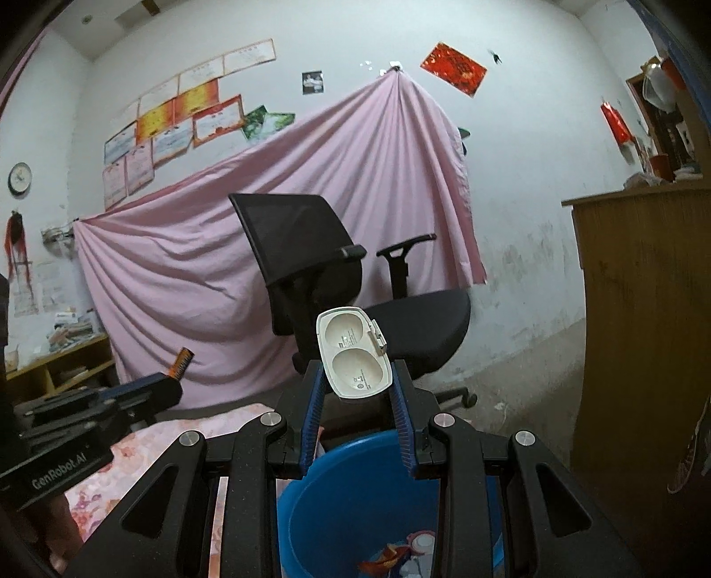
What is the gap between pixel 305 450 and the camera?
70mm

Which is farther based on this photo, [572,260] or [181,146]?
[572,260]

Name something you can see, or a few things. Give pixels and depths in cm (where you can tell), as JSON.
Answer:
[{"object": "blue bucket", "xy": [338, 503], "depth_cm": 30.1}, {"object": "wooden cabinet", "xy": [645, 311]}, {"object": "white plastic case lid", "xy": [354, 356], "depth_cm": 12.3}]

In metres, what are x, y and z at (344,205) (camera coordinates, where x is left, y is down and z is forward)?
(0.032, -0.365, 1.049)

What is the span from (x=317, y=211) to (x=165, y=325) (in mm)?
840

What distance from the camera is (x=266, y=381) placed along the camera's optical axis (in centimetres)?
108.1

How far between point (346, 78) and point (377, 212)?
733 mm

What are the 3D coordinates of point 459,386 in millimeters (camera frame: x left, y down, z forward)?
(-497, 415, 1154)

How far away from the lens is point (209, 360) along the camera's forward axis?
1041 millimetres

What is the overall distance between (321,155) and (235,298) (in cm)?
68.8

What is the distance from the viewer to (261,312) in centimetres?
104.9

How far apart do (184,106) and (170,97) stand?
0.516 feet

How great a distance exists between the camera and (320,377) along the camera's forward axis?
108 millimetres

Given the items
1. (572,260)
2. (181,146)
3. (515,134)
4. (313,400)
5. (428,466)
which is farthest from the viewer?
(572,260)

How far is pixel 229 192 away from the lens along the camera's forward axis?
3.270ft

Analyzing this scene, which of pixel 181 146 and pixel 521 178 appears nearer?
pixel 181 146

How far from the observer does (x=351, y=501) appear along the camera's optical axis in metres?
0.32

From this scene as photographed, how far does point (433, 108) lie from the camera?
92.2cm
